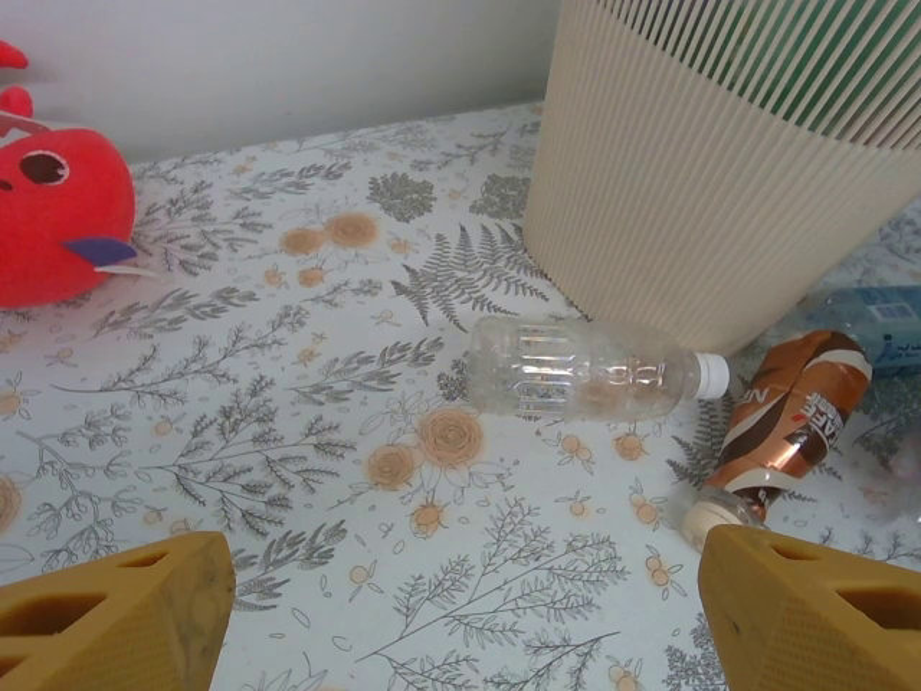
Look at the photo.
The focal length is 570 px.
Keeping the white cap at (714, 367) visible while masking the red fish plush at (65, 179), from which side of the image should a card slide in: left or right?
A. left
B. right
A. left
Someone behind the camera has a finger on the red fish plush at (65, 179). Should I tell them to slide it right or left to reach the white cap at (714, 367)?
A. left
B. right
B. right
